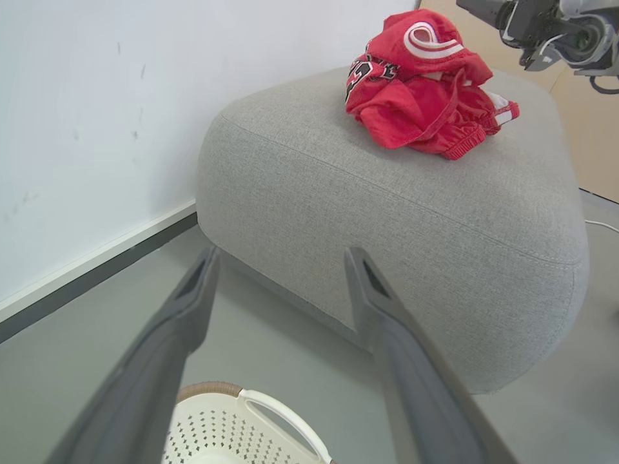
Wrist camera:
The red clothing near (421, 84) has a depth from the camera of 15.6 in.
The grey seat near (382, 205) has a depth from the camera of 14.9 in.
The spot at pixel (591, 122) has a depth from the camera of 48.5 in.
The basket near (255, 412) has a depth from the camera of 13.0 in.
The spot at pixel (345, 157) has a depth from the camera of 15.7 in.
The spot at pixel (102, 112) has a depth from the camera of 16.8 in.
